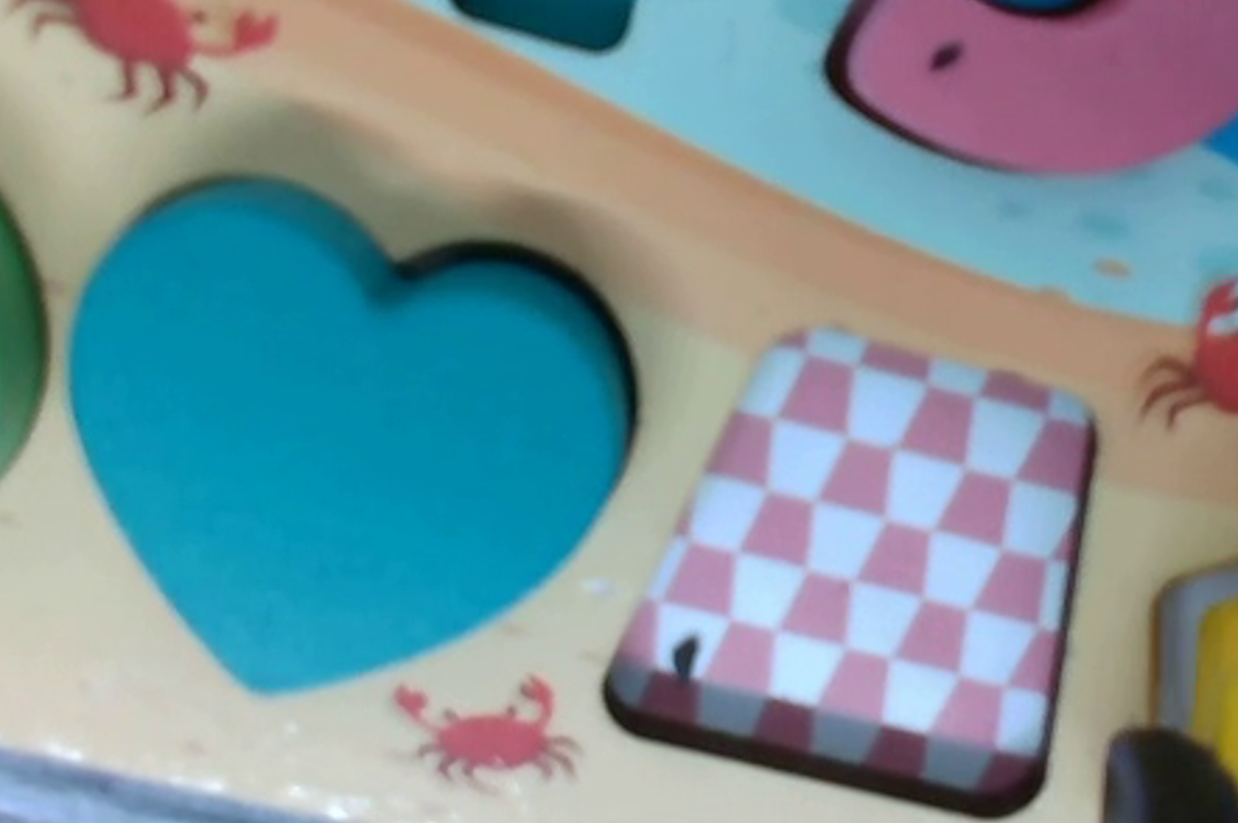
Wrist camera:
The z-distance from the camera to the teal heart is nine centimetres.
The camera is separated from the checkered square hollow by ten centimetres.
